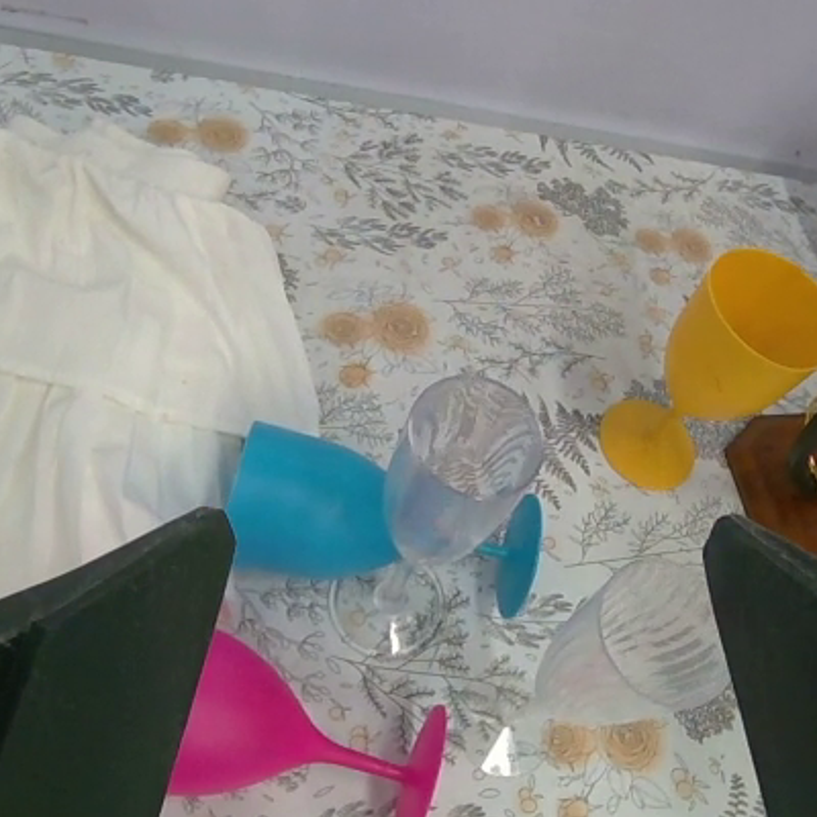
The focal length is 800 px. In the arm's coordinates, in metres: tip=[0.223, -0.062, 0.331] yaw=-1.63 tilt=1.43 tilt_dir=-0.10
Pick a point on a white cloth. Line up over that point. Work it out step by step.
White cloth: at (58, 329)
Where the gripper would land: (313, 760)
Error right in the picture ≈ -0.165 m
Error up in the picture ≈ 0.219 m
Picture right, in the arm's axes = (cos(yaw), sin(yaw)) = (cos(-1.63), sin(-1.63)) = (-0.059, -0.998)
Picture up, in the arm's axes = (-sin(yaw), cos(yaw)) = (0.998, -0.059)
Move = error right · picture right + error up · picture up = -0.165 · (-0.059, -0.998) + 0.219 · (0.998, -0.059) = (0.228, 0.152) m
Target = tip + move = (0.223, -0.062) + (0.228, 0.152) = (0.451, 0.090) m
Length of the move = √(0.228² + 0.152²) = 0.274 m
Lined up before moving (within 0.02 m)? 0.274 ≥ 0.02, so no
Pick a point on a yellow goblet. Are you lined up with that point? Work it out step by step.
Yellow goblet: at (722, 344)
Where the gripper would land: (313, 760)
Error right in the picture ≈ 0.187 m
Error up in the picture ≈ 0.201 m
Picture right, in the arm's axes = (cos(yaw), sin(yaw)) = (cos(-1.63), sin(-1.63)) = (-0.059, -0.998)
Picture up, in the arm's axes = (-sin(yaw), cos(yaw)) = (0.998, -0.059)
Move = error right · picture right + error up · picture up = 0.187 · (-0.059, -0.998) + 0.201 · (0.998, -0.059) = (0.190, -0.198) m
Target = tip + move = (0.223, -0.062) + (0.190, -0.198) = (0.413, -0.260) m
Length of the move = √(0.190² + (-0.198)²) = 0.274 m
Lined up (within 0.02 m)? 0.274 ≥ 0.02, so no
